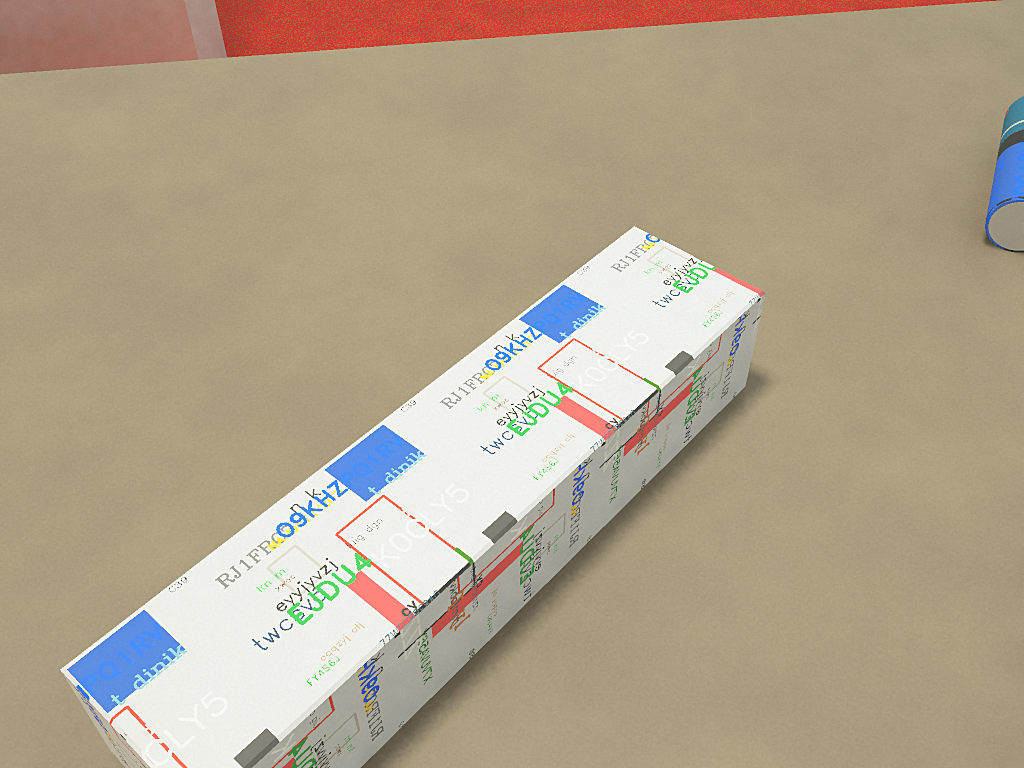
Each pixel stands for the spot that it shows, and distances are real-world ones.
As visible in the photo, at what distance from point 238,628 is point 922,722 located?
152 millimetres

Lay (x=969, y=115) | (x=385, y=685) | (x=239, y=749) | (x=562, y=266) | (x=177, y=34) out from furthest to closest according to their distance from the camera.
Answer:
1. (x=177, y=34)
2. (x=969, y=115)
3. (x=562, y=266)
4. (x=385, y=685)
5. (x=239, y=749)

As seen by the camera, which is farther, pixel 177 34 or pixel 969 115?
pixel 177 34

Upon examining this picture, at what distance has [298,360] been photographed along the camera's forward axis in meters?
0.321

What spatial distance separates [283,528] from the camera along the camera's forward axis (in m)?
0.231

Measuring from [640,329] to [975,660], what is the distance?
112mm

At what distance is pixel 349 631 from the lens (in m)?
0.213

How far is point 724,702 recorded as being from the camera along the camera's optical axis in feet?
0.795

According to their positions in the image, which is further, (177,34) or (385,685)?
(177,34)

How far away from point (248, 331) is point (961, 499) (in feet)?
0.696

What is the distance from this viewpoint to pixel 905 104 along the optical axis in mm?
418

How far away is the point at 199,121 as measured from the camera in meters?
0.413

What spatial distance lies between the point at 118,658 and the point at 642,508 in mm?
135

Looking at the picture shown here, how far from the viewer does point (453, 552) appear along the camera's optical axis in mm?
226

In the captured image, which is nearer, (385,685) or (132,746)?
(132,746)

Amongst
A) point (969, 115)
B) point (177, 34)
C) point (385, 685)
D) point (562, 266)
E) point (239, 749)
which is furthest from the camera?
point (177, 34)

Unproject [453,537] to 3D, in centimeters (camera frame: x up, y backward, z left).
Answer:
(-3.3, -22.9, 1.3)

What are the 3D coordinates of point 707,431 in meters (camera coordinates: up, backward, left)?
(-0.013, -0.300, -0.055)

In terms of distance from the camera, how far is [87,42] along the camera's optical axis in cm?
180.5

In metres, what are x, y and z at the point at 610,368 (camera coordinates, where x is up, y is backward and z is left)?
(0.004, -0.264, -0.024)

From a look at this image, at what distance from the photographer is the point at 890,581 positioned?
265mm

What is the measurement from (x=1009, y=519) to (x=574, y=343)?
0.404 ft
